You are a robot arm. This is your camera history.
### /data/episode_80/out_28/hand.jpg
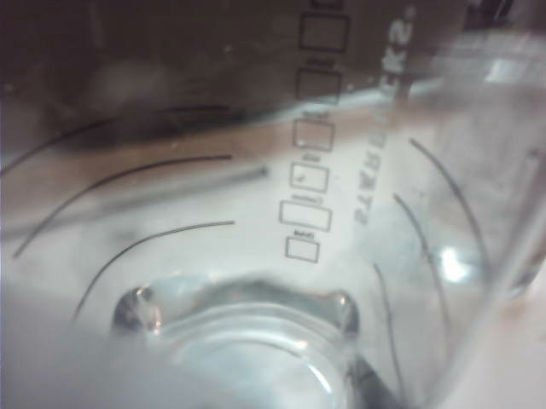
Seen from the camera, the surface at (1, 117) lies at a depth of 19.4 cm.
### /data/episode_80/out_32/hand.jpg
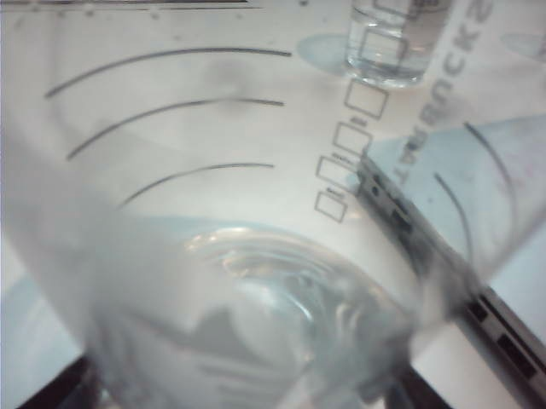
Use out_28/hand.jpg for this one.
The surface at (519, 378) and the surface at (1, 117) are 28.3 cm apart.
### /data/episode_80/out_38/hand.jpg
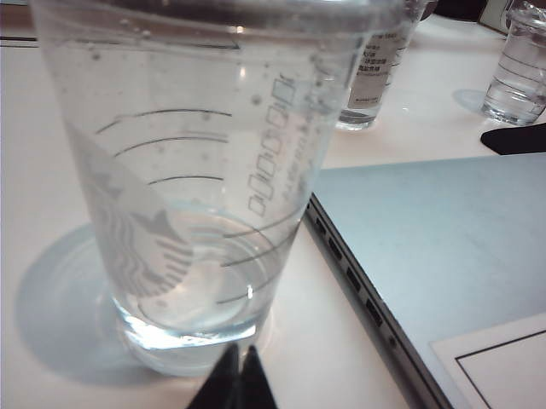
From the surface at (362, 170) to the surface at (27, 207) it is 21.0 cm.
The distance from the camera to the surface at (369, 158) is 33.4 cm.
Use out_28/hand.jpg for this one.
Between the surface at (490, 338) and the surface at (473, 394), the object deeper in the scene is the surface at (490, 338).
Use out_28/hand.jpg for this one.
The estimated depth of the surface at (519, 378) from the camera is 18.3 cm.
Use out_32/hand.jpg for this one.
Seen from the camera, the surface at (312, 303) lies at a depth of 14.6 cm.
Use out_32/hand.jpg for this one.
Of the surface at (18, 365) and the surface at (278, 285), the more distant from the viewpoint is the surface at (278, 285).
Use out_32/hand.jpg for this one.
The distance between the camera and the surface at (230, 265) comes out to 15.7 cm.
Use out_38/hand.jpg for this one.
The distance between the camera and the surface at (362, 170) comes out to 27.4 cm.
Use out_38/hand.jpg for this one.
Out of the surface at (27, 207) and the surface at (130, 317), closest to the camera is the surface at (130, 317).
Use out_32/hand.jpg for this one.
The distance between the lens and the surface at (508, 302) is 12.8 cm.
